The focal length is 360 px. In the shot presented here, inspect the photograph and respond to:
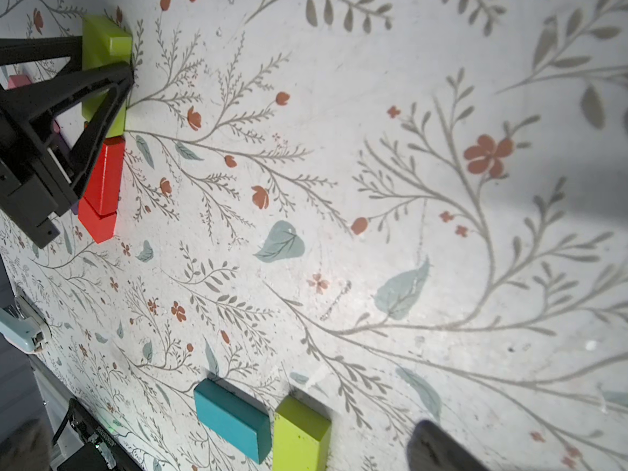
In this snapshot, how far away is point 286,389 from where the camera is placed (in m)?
0.224

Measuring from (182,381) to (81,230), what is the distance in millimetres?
162

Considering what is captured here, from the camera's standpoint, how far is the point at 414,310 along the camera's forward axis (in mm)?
165

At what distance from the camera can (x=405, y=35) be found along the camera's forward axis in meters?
0.132

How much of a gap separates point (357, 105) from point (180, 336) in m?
0.212

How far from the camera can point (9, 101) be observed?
146 millimetres

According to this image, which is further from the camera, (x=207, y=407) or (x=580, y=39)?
(x=207, y=407)

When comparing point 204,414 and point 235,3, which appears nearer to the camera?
point 235,3

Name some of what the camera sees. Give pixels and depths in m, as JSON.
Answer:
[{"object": "red block", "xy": [111, 173], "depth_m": 0.233}]

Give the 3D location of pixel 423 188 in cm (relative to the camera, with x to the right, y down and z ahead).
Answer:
(3.8, -1.6, 14.6)

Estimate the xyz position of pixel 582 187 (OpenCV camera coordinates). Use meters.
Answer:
(0.075, -0.013, 0.125)

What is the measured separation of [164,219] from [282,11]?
144mm

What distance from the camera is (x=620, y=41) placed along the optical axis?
11.1cm

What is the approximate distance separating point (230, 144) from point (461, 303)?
0.122 metres

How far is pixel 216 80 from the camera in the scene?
0.573 feet

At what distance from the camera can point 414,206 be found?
5.90 inches

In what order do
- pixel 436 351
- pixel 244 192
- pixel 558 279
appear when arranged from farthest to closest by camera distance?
1. pixel 244 192
2. pixel 436 351
3. pixel 558 279

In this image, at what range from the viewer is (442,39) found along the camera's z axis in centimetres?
12.8
